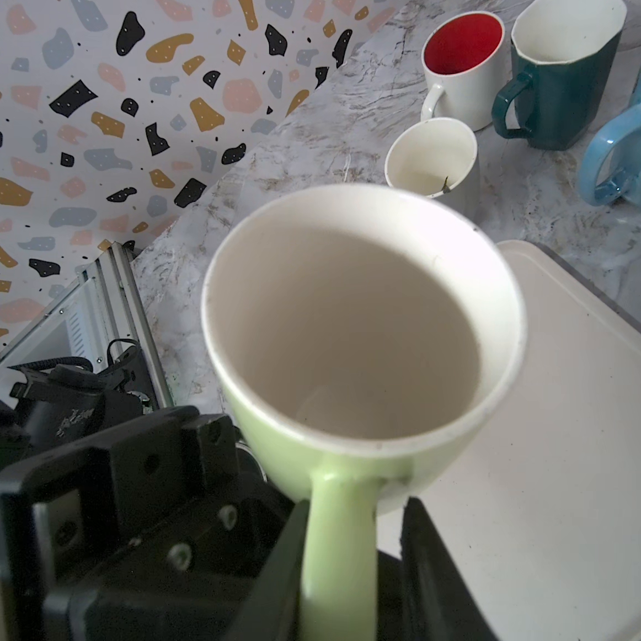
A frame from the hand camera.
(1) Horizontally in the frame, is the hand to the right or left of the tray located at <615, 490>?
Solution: left
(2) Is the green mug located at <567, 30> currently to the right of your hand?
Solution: yep
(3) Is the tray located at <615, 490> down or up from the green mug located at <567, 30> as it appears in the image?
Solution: down
